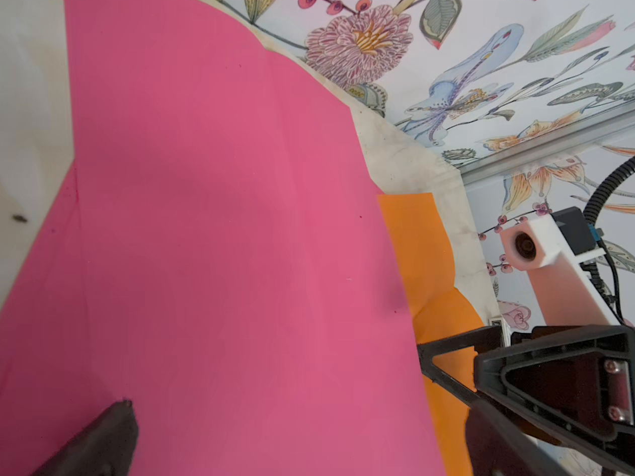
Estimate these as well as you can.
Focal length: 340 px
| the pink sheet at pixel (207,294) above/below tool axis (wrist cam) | Up: 1.2 centimeters |
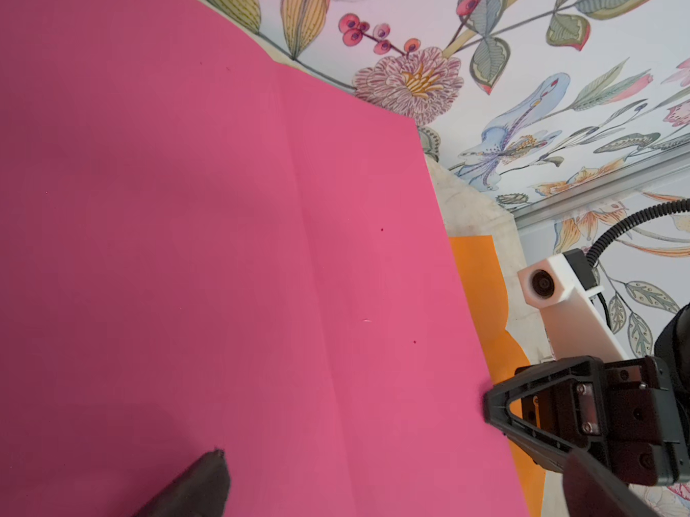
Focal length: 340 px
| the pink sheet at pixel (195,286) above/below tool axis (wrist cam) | Up: 3.6 centimeters |
